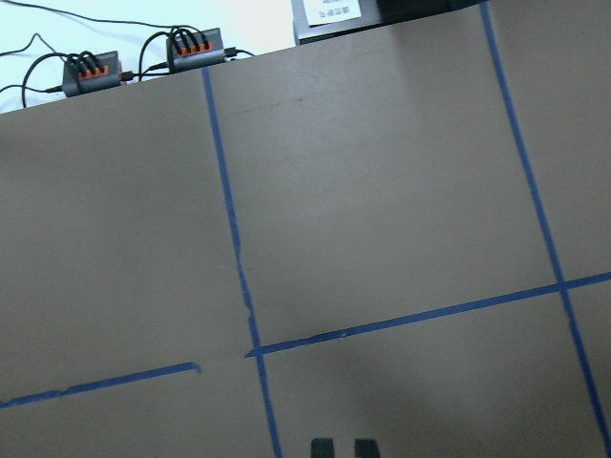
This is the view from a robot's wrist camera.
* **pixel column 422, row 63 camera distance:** 606 mm
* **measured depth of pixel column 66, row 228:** 604 mm
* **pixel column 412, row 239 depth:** 579 mm
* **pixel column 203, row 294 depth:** 584 mm
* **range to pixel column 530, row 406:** 548 mm
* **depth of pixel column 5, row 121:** 626 mm
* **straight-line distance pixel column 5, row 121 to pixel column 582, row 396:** 857 mm
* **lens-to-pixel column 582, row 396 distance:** 547 mm
